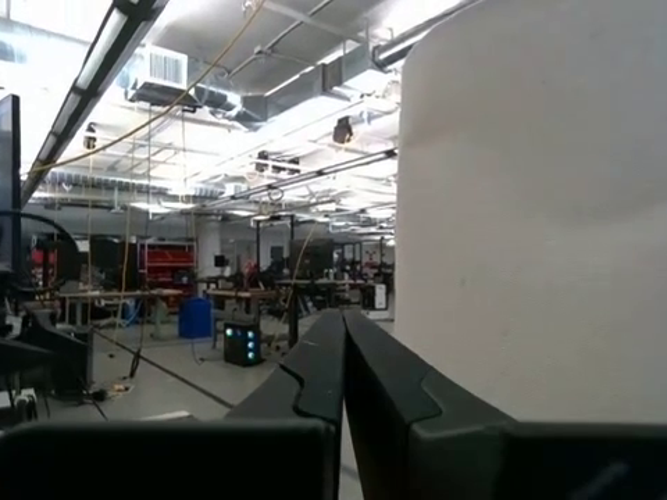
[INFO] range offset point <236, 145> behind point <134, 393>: 1.10 m
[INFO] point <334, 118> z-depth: 4.47 m
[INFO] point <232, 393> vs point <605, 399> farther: point <232, 393>
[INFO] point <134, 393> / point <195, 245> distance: 1.92 m
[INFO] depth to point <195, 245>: 5.23 m
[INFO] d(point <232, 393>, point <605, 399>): 4.18 m
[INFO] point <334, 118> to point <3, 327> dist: 4.26 m
